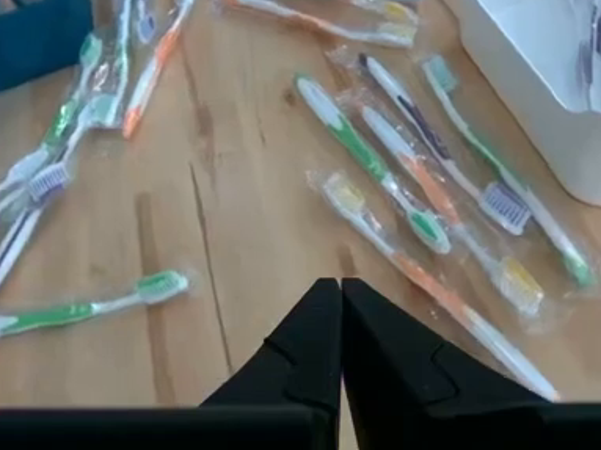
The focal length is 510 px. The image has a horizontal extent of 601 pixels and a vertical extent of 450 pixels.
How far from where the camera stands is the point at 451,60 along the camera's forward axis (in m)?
0.36

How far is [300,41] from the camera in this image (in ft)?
1.34

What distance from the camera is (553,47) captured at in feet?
1.15

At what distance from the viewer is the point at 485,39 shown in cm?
32.5

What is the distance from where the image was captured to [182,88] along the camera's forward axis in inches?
16.04

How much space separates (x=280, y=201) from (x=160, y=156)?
104 mm

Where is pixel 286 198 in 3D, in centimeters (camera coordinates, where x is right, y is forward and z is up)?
(-0.9, 33.6, 1.8)

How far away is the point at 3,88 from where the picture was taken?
0.45 m

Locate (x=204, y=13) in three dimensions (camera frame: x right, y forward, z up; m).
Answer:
(-0.085, 0.448, 0.188)

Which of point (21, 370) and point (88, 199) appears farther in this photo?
point (88, 199)

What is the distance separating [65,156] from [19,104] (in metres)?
0.10

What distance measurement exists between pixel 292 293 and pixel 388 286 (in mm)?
56

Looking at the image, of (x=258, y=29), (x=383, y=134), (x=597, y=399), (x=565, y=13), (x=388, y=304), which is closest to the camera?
(x=388, y=304)

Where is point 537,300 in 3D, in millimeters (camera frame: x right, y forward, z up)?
(122, 264, -39)

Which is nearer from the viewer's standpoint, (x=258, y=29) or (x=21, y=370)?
(x=21, y=370)

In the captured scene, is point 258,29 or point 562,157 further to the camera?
point 258,29

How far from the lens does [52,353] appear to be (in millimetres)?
313

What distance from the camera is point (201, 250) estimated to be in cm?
32.9

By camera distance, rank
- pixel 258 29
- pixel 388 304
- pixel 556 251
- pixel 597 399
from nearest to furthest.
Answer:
pixel 388 304 < pixel 597 399 < pixel 556 251 < pixel 258 29

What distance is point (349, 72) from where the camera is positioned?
1.239 ft

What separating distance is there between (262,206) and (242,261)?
4.1 centimetres

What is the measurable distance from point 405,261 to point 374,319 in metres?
0.21
